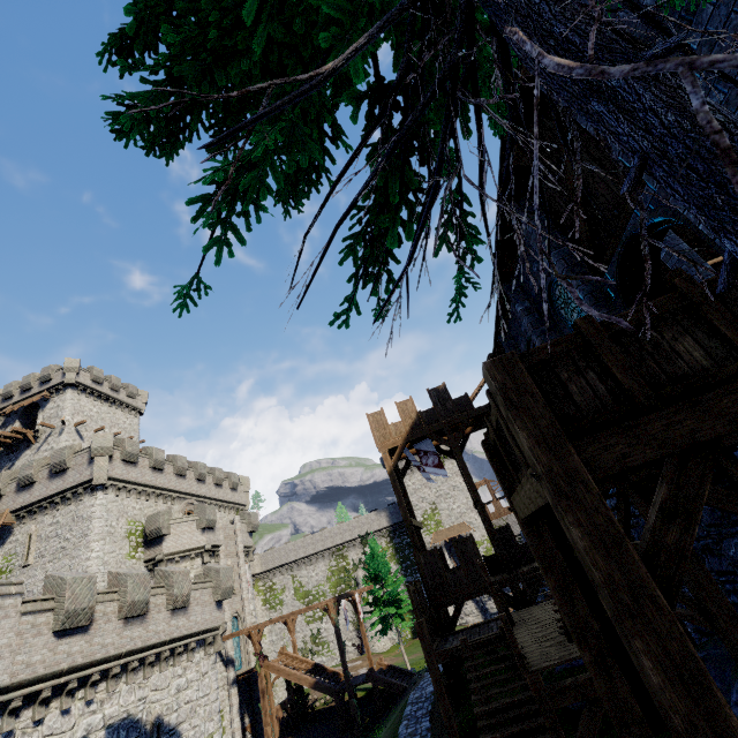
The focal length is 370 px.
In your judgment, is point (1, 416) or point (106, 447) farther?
point (1, 416)

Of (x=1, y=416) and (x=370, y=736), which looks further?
(x=1, y=416)

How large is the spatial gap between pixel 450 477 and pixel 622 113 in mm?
54319

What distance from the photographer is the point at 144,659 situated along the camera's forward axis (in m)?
17.7

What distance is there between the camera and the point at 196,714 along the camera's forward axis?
19.2 metres

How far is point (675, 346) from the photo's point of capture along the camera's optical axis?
11.4ft

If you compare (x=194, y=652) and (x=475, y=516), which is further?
(x=475, y=516)

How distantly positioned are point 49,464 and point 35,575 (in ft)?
26.4

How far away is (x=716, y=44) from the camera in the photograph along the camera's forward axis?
3684mm

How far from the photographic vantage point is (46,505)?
27688mm

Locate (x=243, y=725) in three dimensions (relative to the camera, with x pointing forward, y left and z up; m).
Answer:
(27.14, 9.20, -26.25)

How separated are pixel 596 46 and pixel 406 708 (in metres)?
22.8

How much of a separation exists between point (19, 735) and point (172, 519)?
1799cm

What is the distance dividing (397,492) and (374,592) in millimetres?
17984

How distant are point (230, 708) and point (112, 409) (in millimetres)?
34614

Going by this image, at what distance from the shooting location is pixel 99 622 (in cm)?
1595

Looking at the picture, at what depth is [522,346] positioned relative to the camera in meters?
12.8

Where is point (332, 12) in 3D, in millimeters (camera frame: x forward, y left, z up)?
(2199, 216, 2127)

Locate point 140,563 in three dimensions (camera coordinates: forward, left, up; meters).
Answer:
(28.22, 17.50, -14.86)

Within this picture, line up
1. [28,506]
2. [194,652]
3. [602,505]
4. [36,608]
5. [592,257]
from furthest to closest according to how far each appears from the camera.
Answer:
[28,506], [194,652], [36,608], [592,257], [602,505]

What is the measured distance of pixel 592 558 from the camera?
283 centimetres

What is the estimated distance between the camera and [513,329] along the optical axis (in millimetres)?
12984

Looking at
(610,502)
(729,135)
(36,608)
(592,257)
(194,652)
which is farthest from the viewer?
(194,652)
